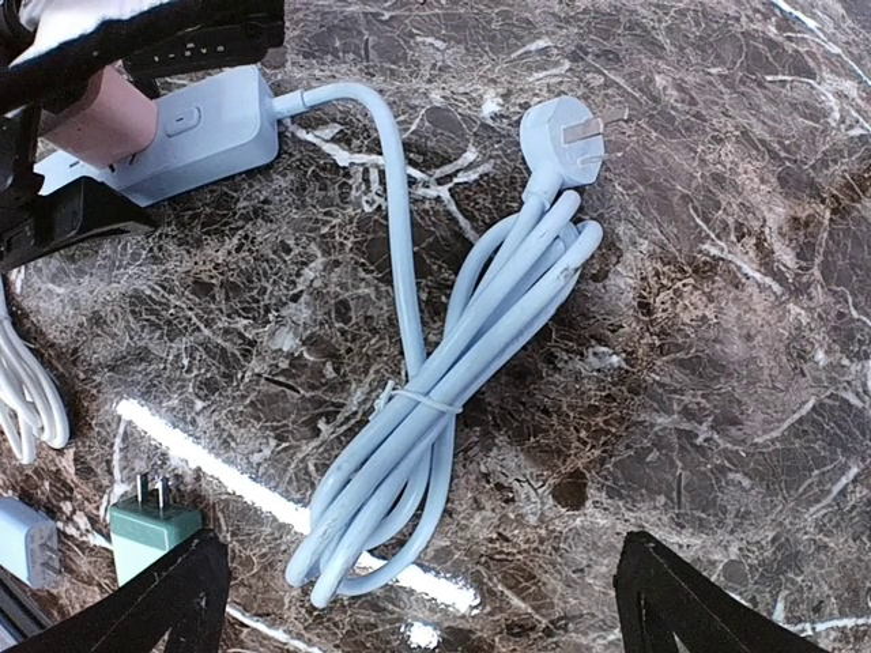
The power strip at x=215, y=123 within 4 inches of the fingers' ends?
no
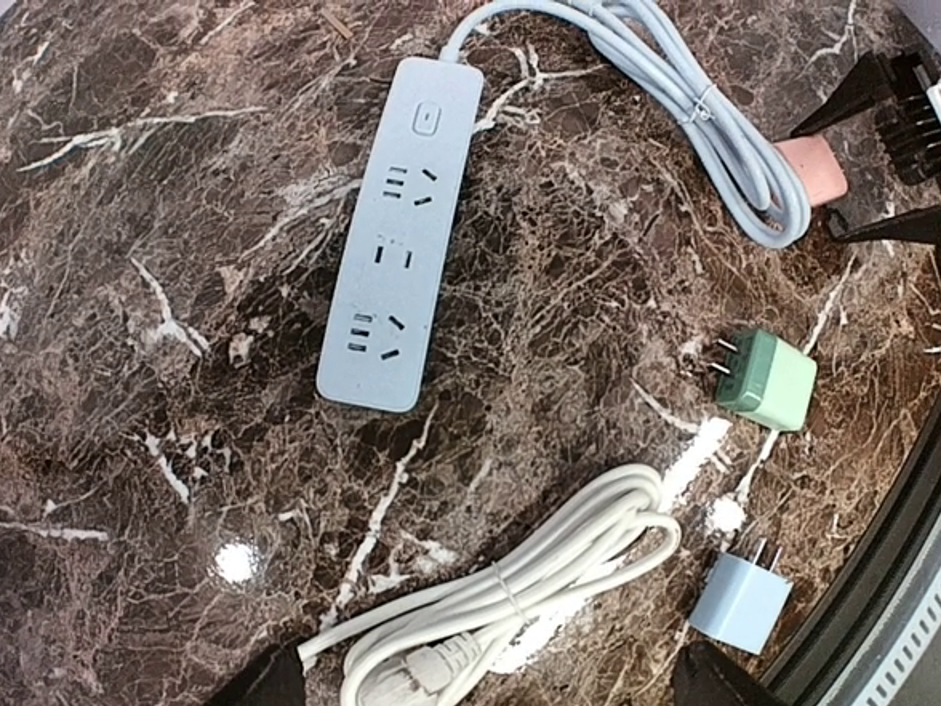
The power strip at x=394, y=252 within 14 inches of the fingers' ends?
yes
